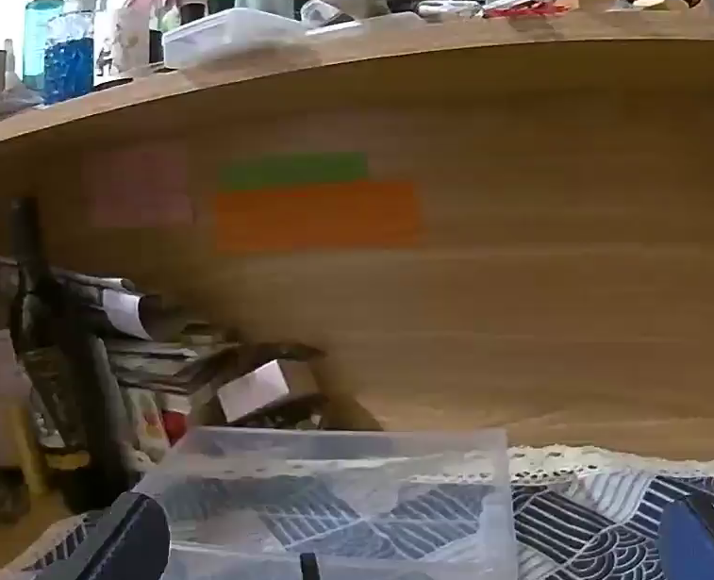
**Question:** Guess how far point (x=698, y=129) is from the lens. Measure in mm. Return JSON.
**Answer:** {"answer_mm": 410}

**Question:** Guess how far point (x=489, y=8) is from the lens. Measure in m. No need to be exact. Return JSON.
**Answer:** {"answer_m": 0.28}

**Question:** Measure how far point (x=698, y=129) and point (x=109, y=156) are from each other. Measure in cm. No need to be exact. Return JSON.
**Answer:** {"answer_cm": 59}

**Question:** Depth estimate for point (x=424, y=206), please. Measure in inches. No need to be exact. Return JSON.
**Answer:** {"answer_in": 20}

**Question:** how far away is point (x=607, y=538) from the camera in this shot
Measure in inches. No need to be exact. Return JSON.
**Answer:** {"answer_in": 14}

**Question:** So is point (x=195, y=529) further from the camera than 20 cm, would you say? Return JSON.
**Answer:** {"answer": true}

